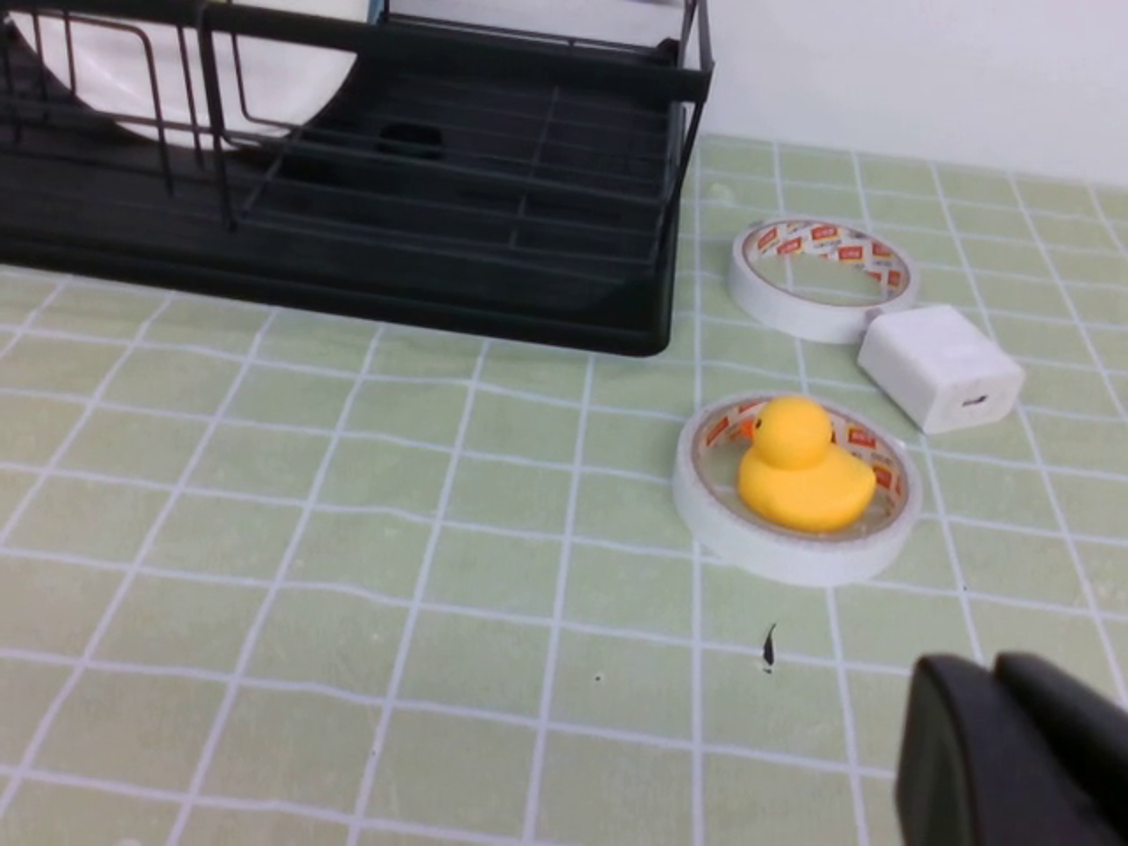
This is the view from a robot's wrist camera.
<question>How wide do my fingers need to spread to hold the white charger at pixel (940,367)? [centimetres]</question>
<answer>6.8 centimeters.</answer>
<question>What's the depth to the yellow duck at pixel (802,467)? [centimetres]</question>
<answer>40.6 centimeters.</answer>
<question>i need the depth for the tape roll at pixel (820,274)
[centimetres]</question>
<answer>56.3 centimeters.</answer>
